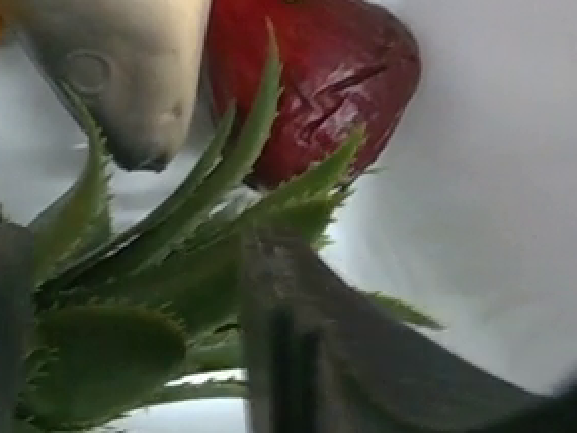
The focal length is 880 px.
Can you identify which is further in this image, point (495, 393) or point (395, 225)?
point (395, 225)

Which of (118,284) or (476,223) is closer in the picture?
(118,284)

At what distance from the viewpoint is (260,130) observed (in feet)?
0.56

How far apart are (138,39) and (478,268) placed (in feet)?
0.30

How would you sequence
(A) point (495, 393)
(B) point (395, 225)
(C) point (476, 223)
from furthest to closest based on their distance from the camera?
(B) point (395, 225)
(C) point (476, 223)
(A) point (495, 393)

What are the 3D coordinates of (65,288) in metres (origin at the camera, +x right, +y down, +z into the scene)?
(-0.043, 0.014, 0.165)

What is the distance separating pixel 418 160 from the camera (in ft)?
0.71

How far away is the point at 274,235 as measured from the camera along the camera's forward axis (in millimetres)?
134

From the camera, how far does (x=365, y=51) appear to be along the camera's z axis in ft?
0.59

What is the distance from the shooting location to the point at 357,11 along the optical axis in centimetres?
18.5

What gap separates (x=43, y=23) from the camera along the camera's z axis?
0.16 metres

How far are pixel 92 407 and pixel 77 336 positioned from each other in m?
0.02

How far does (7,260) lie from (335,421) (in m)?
0.07

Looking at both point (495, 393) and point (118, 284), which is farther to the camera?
point (118, 284)

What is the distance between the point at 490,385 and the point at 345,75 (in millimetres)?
106

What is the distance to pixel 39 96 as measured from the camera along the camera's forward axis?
20.4 cm

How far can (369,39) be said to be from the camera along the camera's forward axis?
18.3 centimetres

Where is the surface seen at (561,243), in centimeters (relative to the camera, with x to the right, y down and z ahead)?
(5.1, 0.5, 17.3)

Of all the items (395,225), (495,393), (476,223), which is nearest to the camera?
(495,393)

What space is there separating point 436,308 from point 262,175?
58mm

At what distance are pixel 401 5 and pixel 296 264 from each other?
0.11 metres

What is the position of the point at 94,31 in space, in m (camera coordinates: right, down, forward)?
(-0.037, -0.035, 0.161)

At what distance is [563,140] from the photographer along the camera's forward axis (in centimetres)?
16.9
